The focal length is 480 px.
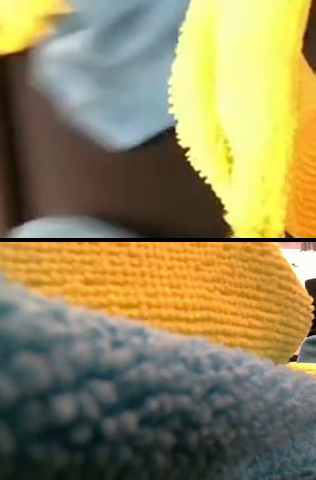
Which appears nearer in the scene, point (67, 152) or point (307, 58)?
point (307, 58)

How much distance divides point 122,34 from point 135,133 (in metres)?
0.084

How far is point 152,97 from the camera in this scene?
0.394 meters

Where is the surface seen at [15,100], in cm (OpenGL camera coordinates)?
(-14.3, 1.7, -51.6)

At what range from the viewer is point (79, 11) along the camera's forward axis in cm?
36.9

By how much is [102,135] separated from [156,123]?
0.054 meters

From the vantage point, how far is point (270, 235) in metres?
0.088

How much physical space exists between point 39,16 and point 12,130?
14.0cm

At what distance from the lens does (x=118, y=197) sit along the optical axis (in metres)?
0.418

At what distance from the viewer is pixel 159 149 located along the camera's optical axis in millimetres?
396

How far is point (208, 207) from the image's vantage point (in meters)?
0.362

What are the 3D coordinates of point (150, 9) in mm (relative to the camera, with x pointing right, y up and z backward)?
(-4, 75, -349)

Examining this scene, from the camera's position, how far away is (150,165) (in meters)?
0.400

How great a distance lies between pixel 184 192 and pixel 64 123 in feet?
0.496

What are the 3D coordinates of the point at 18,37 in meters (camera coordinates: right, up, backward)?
(-0.130, 0.075, -0.484)

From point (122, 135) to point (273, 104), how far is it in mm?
322

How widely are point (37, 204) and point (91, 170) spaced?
0.079 meters

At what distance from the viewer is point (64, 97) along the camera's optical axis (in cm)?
41.9

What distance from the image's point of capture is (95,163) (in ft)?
1.440
